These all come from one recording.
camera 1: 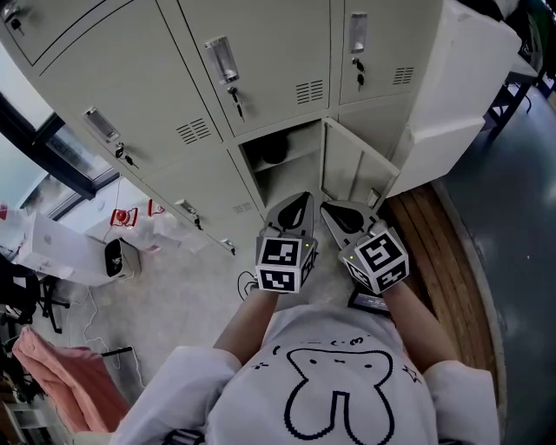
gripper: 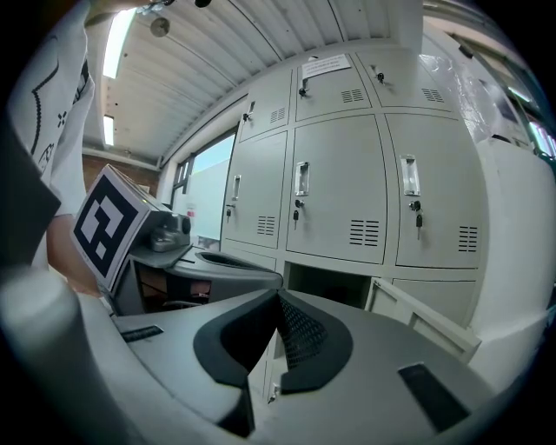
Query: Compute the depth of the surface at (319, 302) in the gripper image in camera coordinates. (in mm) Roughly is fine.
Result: 85
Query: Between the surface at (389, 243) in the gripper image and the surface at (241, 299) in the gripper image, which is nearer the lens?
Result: surface at (241, 299) in the gripper image
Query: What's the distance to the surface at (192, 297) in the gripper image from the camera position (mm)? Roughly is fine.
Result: 82
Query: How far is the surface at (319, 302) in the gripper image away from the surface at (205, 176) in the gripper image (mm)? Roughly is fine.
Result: 2512
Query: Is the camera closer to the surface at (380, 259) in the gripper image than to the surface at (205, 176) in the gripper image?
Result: Yes
